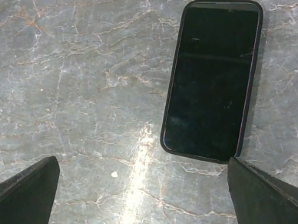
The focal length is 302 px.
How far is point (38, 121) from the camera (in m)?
0.352
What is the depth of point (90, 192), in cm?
31.9
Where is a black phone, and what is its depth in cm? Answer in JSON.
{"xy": [213, 78], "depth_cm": 27.6}
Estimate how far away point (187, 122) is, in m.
0.281
